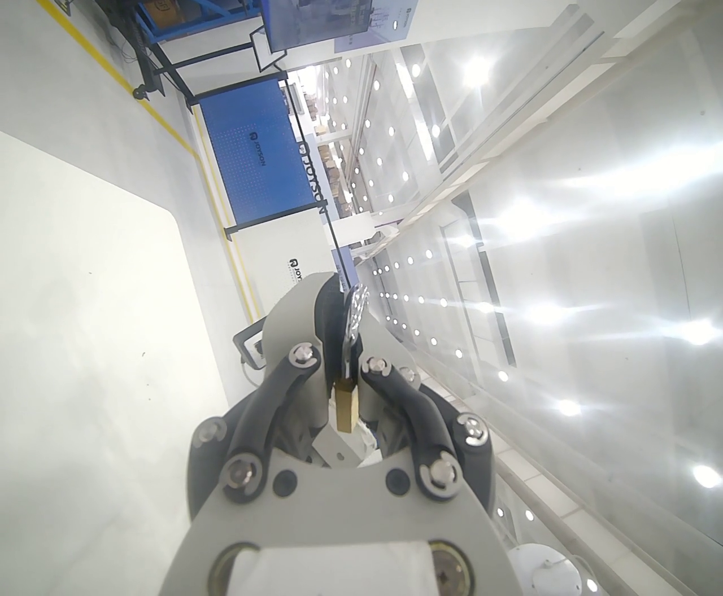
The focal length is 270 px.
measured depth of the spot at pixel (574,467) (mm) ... 4527
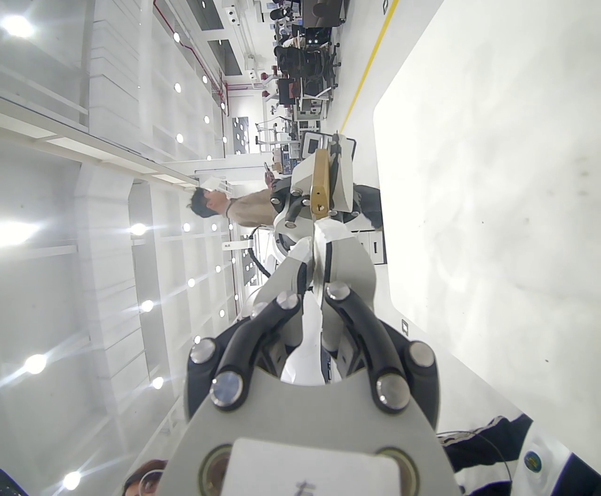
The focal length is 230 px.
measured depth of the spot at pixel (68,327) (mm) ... 2639
